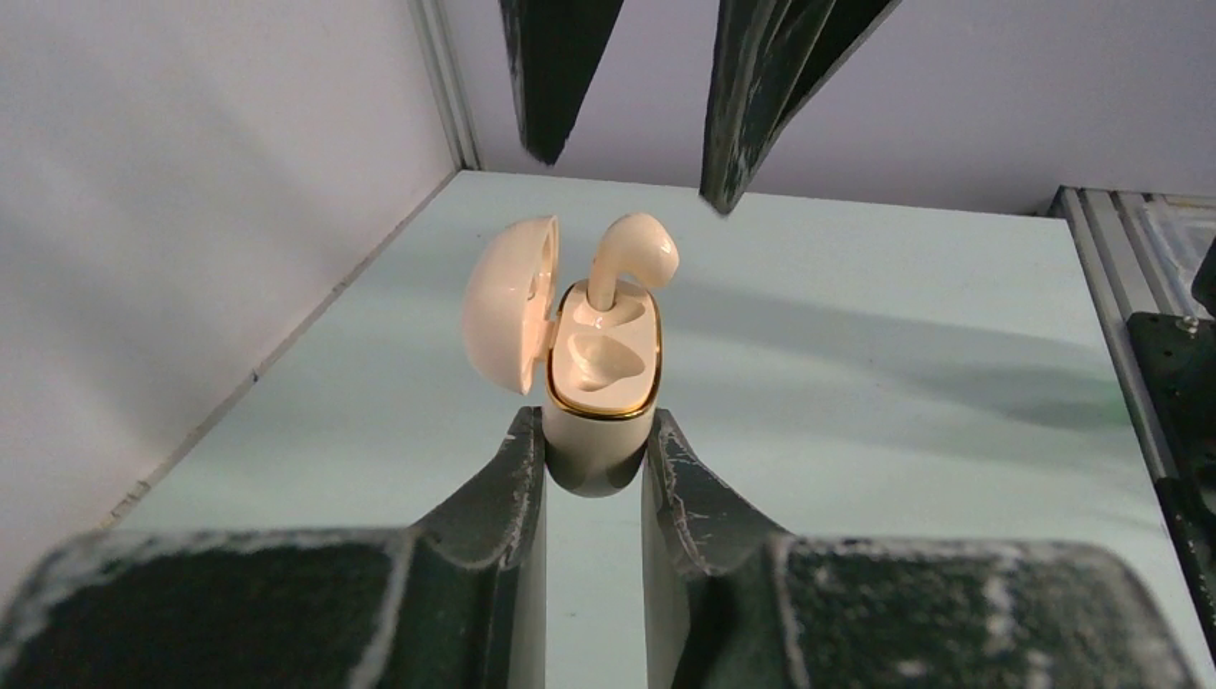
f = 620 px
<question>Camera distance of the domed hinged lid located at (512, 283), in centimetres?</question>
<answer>It's roughly 11.7 centimetres from the lens.</answer>
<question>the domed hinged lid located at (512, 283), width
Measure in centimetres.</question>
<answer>Looks like 1.7 centimetres.</answer>
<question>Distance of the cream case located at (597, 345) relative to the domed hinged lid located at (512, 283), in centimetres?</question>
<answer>About 2.1 centimetres, straight-line.</answer>
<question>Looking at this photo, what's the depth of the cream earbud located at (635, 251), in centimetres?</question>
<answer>It's roughly 12.1 centimetres from the lens.</answer>
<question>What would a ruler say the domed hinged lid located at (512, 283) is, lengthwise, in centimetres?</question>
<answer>My estimate is 3.3 centimetres.</answer>
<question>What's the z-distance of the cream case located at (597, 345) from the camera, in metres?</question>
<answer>Close to 0.125 metres.</answer>
